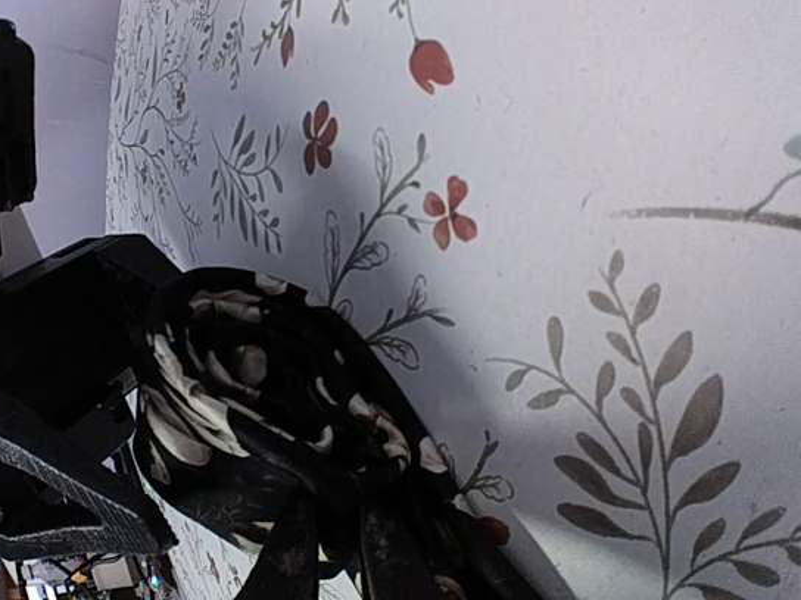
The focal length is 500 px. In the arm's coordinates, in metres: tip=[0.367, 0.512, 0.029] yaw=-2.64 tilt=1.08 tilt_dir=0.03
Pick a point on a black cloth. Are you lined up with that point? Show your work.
Black cloth: at (281, 438)
Spot straight below the gripper: (338, 500)
Error right in the image ≈ 0.003 m
Error up in the image ≈ 0.019 m
Image right, in the arm's axes = (cos(yaw), sin(yaw)) = (cos(-2.64), sin(-2.64)) = (-0.877, -0.481)
Image up, in the arm's axes = (-sin(yaw), cos(yaw)) = (0.481, -0.877)
Move = error right × image right + error up × image up = 0.003 × (-0.877, -0.481) + 0.019 × (0.481, -0.877) = (0.007, -0.018) m
Goal = tip + move = (0.367, 0.512) + (0.007, -0.018) = (0.374, 0.494) m
Length of the move = √(0.007² + (-0.018)²) = 0.019 m
Lined up (within 0.02 m)? 0.019 < 0.02, so yes
